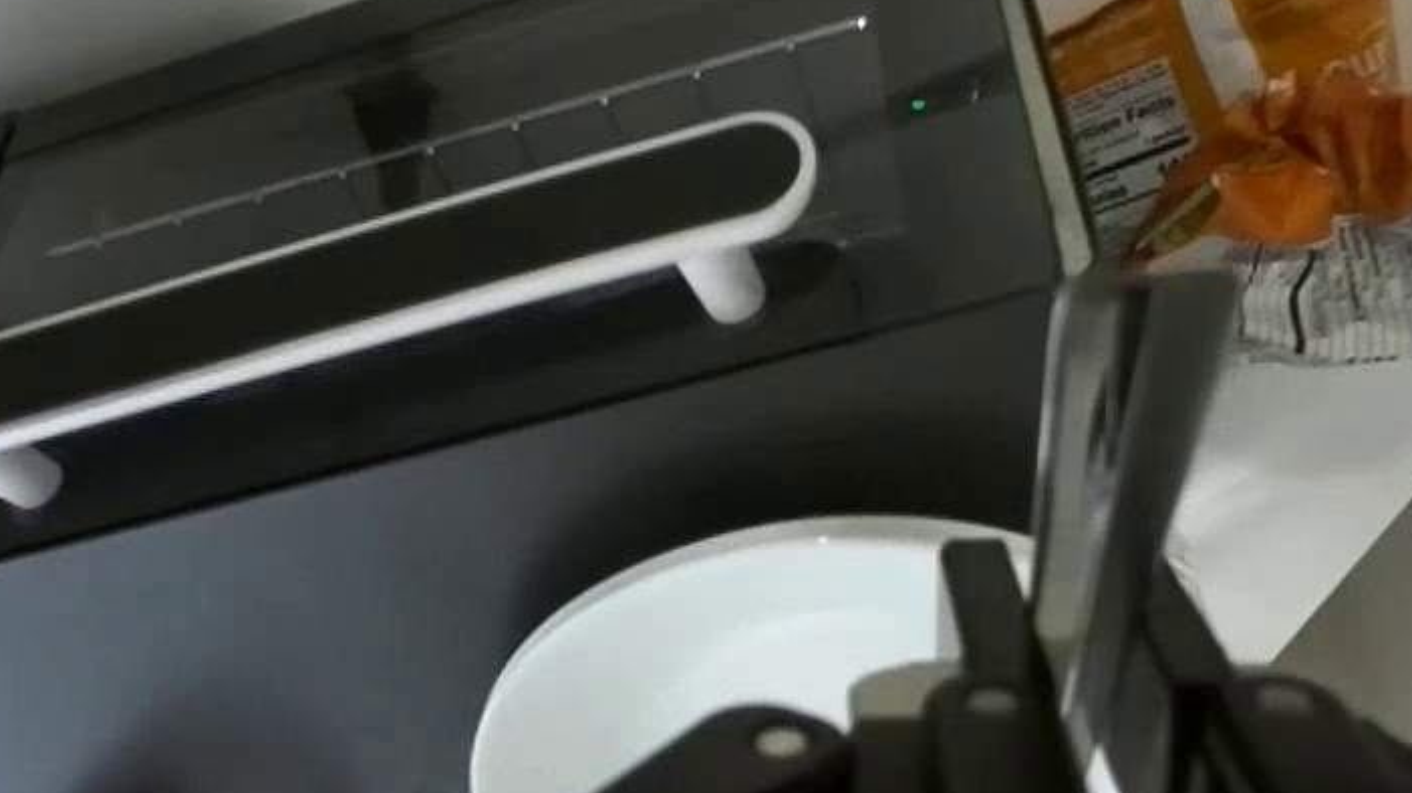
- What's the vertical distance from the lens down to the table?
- The camera is 42.0 cm above the table.
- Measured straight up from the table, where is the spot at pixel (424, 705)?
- The spot at pixel (424, 705) is 20.8 cm above the table.
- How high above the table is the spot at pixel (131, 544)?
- Relative to the table, the height of the spot at pixel (131, 544) is 20.7 cm.
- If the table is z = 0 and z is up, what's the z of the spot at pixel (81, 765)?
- The spot at pixel (81, 765) is 20.9 cm above the table.
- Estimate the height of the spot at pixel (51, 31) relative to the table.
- The spot at pixel (51, 31) is 0.0 cm above the table.
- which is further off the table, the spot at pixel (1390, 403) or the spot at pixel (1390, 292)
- The one that's higher is the spot at pixel (1390, 292).
